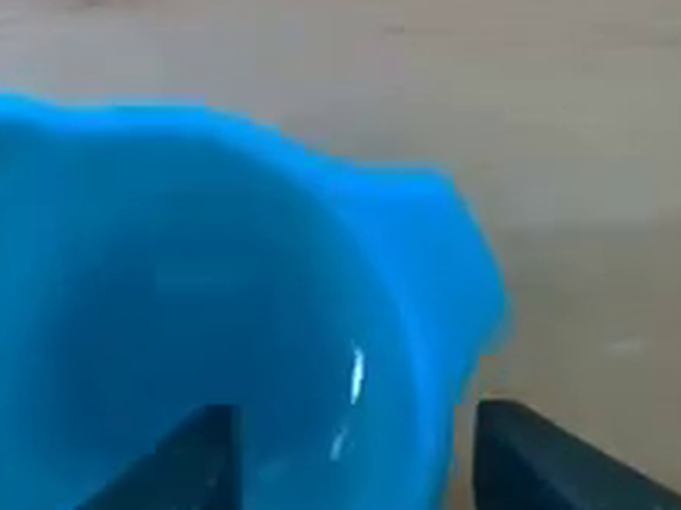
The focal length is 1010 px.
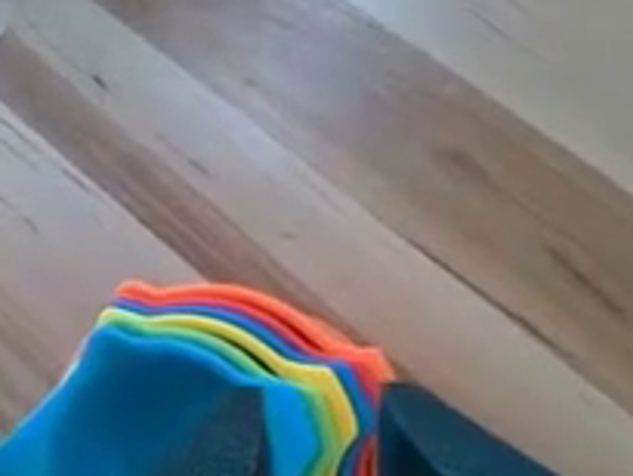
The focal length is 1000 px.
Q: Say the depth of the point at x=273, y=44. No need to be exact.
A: 12 inches.
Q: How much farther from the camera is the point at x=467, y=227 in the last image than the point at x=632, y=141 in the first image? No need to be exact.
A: 5 inches.
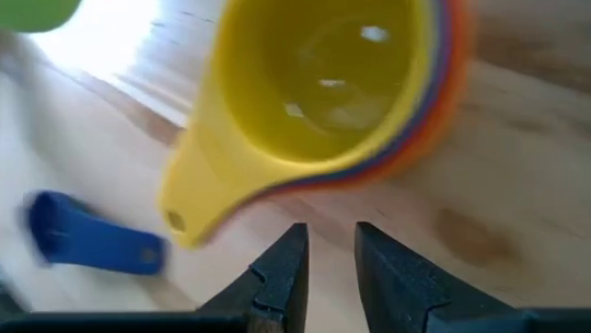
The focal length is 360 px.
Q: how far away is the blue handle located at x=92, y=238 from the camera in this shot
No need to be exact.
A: 9 inches.
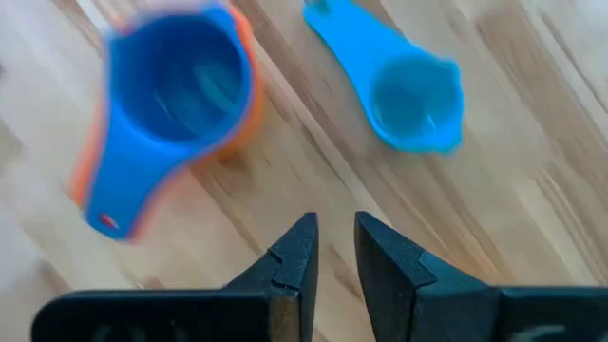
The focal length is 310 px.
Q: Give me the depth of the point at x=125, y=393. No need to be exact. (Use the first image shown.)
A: 5 inches.
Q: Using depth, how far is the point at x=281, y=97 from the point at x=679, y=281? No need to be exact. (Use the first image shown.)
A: 2 inches.
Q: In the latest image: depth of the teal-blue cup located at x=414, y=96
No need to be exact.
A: 8 inches.
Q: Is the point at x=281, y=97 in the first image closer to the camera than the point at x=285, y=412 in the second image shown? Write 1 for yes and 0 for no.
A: 1
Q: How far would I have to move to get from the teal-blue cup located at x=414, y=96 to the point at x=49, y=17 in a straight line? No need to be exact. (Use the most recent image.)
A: 10 inches.
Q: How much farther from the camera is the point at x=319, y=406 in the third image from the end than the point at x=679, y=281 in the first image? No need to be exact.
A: 3 inches.
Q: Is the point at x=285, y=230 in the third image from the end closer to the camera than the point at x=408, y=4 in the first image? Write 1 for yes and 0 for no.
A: 0
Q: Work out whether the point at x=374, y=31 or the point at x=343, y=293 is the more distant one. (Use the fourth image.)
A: The point at x=343, y=293.
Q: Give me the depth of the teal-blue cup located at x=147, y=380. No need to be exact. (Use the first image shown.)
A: 5 inches.
